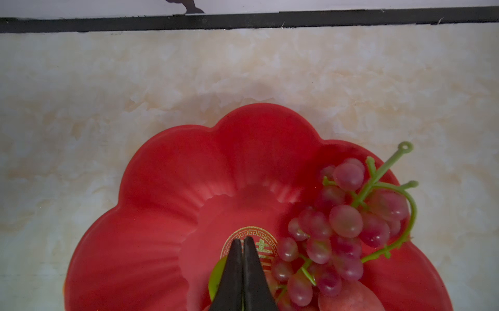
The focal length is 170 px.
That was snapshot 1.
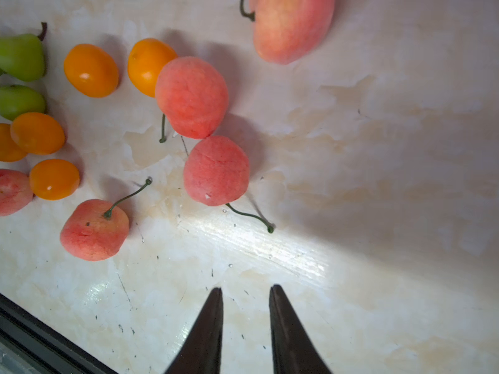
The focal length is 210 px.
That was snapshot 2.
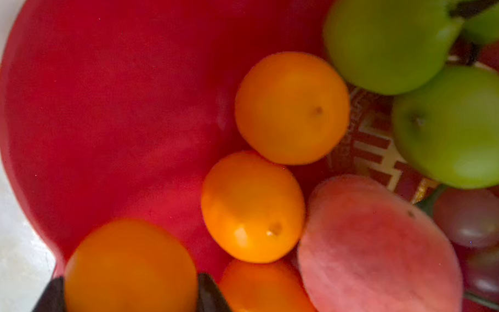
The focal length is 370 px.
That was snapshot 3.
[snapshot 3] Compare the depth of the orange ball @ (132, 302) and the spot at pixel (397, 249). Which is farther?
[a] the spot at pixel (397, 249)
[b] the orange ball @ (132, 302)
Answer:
a
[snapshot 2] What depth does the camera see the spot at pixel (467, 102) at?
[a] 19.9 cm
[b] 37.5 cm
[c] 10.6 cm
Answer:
c
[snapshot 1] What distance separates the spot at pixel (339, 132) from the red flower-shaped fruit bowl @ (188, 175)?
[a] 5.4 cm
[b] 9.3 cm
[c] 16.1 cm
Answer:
c
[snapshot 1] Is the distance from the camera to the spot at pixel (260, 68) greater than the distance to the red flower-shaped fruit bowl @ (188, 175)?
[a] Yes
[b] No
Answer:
a
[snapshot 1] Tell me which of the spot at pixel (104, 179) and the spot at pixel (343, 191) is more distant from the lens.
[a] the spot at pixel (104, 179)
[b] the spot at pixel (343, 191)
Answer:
a
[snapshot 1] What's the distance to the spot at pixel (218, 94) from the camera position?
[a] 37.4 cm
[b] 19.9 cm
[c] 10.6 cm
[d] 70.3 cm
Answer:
b
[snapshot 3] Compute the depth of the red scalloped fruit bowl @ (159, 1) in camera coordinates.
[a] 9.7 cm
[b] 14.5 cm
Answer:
a
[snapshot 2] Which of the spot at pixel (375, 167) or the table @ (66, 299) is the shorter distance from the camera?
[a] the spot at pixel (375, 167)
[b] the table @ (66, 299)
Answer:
a
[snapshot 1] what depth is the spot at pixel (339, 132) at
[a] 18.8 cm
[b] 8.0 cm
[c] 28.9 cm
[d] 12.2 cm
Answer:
a
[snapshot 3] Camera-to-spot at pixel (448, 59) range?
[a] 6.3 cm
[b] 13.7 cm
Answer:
b
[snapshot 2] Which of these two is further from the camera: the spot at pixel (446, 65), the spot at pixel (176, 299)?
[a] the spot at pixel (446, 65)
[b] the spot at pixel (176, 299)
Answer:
b
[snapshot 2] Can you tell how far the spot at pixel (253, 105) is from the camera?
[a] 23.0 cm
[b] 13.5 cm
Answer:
b
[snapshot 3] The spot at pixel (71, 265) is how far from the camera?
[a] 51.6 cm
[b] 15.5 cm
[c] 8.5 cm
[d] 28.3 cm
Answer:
c
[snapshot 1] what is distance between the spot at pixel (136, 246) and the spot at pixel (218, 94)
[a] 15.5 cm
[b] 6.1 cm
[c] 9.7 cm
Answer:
a
